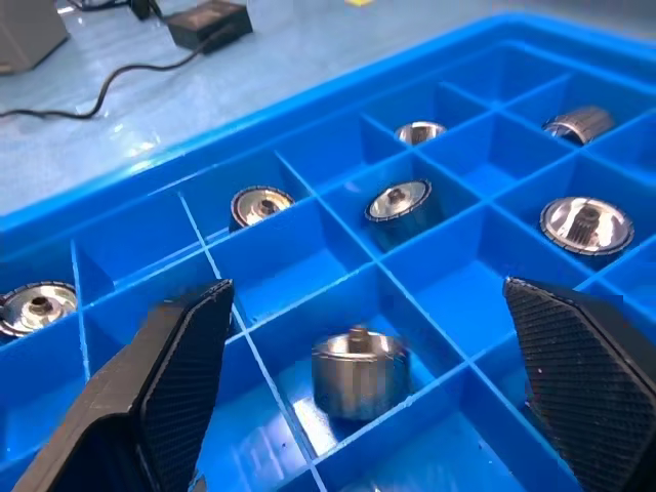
Input: Report the depth value at the spot at x=403, y=397. Roughly is fine. Tell me briefly.
Output: The camera is separated from the spot at x=403, y=397 by 0.14m.
Input: So which is further, the spot at x=49, y=220 or the spot at x=548, y=328? Answer in a sentence.
Output: Of the pair the spot at x=49, y=220 and the spot at x=548, y=328, the one farther out is the spot at x=49, y=220.
Input: Can you tell how far the spot at x=239, y=255 is from the camera? Roughly is fine. Answer in a sentence.
Output: The spot at x=239, y=255 has a depth from the camera of 0.18m.
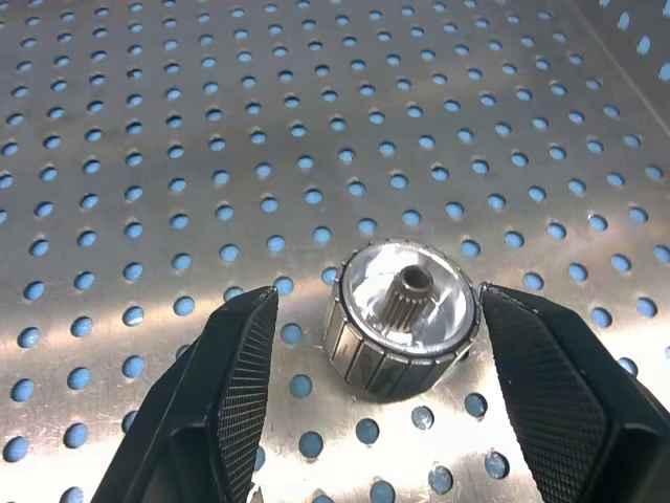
Input: Report the depth value at the spot at x=654, y=205. Roughly is fine. Tell me briefly.
Output: The camera is separated from the spot at x=654, y=205 by 0.17m.
Input: So which is further, the spot at x=378, y=177 or the spot at x=486, y=419? Answer in a sentence.
Output: Of the pair the spot at x=378, y=177 and the spot at x=486, y=419, the one farther out is the spot at x=378, y=177.
Input: Can you tell how far the spot at x=37, y=167 is from the camera? Roughly is fine. Answer in a sentence.
Output: The spot at x=37, y=167 has a depth from the camera of 0.18m.
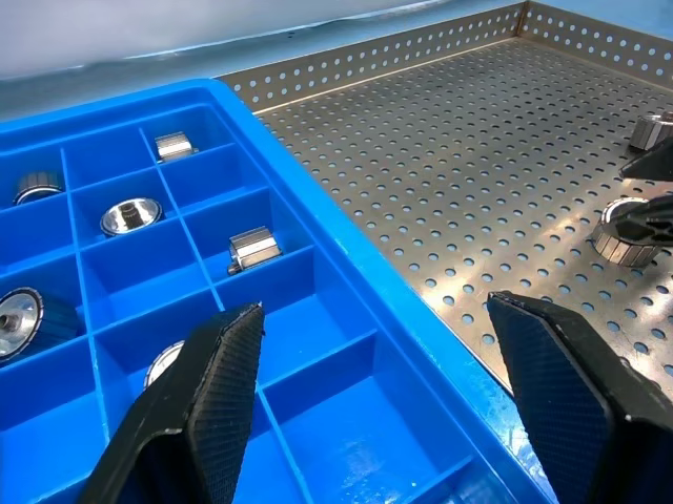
Input: Report the depth value at the spot at x=131, y=469. Roughly is fine. Tell me briefly.
Output: The camera is separated from the spot at x=131, y=469 by 0.06m.
Input: So which is further, the spot at x=509, y=117 or the spot at x=591, y=386? Answer in a sentence.
Output: Of the pair the spot at x=509, y=117 and the spot at x=591, y=386, the one farther out is the spot at x=509, y=117.
Input: Can you tell how far the spot at x=57, y=320 is from the camera? Roughly is fine. Answer in a sentence.
Output: The spot at x=57, y=320 has a depth from the camera of 0.19m.
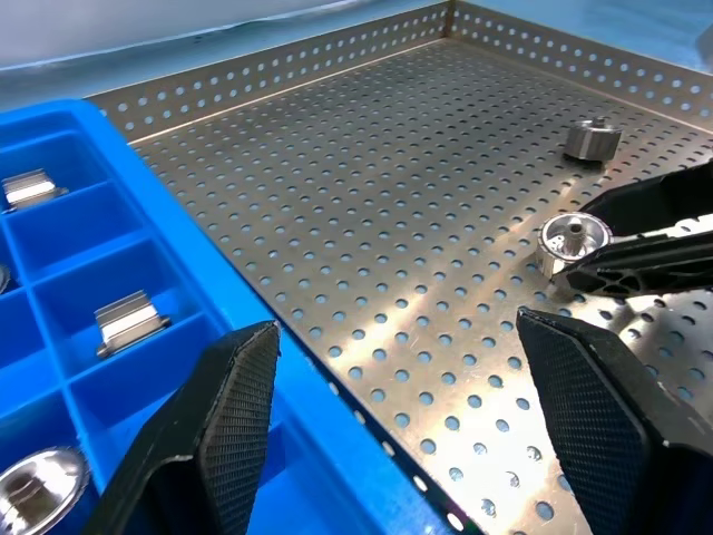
Input: Report the depth value at the spot at x=653, y=255. Roughly is fine. Tell me briefly.
Output: The camera is separated from the spot at x=653, y=255 by 0.18m.
Input: So which is further, the spot at x=262, y=231 or the spot at x=572, y=143? Answer in a sentence.
Output: Of the pair the spot at x=262, y=231 and the spot at x=572, y=143, the one farther out is the spot at x=572, y=143.
Input: Can you tell how far the spot at x=362, y=239 is from the camera? Roughly is fine. Answer in a sentence.
Output: The spot at x=362, y=239 has a depth from the camera of 0.27m.
